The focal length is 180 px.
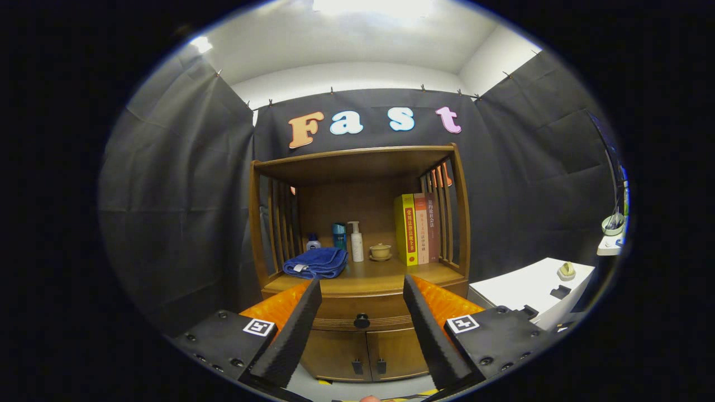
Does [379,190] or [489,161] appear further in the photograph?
[489,161]

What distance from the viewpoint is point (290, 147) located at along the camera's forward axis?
1.323 meters

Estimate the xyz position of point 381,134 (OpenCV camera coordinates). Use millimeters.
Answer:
(146, -654, 1310)

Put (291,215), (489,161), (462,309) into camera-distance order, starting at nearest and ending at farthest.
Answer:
(462,309) < (291,215) < (489,161)

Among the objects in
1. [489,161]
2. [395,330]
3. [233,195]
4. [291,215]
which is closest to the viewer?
[395,330]

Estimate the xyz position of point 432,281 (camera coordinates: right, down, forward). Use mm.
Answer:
(190, 227, 432)

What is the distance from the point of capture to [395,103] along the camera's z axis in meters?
1.350

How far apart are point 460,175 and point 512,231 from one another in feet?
3.969

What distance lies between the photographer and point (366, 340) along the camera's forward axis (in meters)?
0.383

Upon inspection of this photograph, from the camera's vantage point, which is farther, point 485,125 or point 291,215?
point 485,125

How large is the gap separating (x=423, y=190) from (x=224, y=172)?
113.4 centimetres

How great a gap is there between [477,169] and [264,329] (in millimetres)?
1570

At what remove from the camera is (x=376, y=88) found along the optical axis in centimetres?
137.6

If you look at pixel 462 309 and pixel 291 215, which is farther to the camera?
pixel 291 215

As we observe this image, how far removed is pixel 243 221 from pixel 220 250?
1.064 ft

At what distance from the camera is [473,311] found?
2.78 inches

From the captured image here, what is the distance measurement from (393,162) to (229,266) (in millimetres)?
1032

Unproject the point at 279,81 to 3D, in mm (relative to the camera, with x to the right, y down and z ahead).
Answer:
(-957, -1686, 1437)

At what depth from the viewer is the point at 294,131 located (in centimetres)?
133.8

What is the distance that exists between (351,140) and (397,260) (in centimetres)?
105.2

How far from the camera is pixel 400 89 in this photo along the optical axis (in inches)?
54.08

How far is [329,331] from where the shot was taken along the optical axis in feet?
1.282

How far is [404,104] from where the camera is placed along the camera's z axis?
4.414 ft
